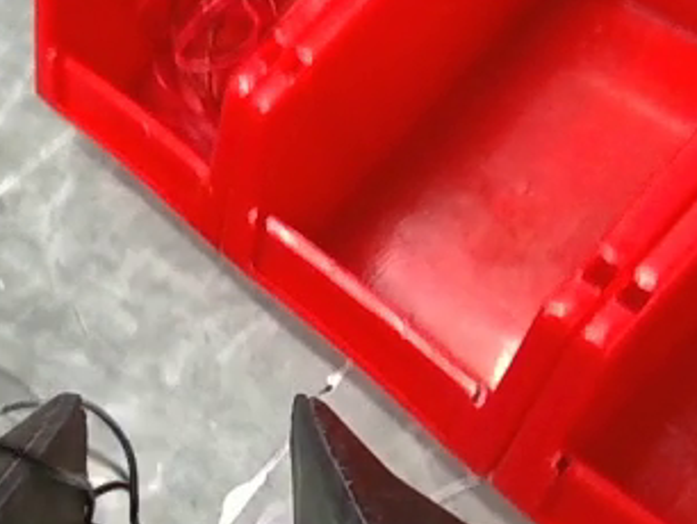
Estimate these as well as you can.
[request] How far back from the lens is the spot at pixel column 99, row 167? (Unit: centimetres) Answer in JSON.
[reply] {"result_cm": 38.3}
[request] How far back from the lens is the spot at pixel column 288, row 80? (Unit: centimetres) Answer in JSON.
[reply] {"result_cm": 27.9}
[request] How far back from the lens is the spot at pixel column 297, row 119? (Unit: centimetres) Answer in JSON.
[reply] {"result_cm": 29.1}
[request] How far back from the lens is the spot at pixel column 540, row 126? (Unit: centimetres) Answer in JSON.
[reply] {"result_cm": 33.5}
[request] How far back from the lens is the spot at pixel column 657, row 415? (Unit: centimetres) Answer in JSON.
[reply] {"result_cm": 29.0}
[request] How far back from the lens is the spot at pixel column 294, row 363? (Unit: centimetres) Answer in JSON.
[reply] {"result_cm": 32.8}
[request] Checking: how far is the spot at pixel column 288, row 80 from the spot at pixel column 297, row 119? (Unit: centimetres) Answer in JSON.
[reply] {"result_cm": 1.6}
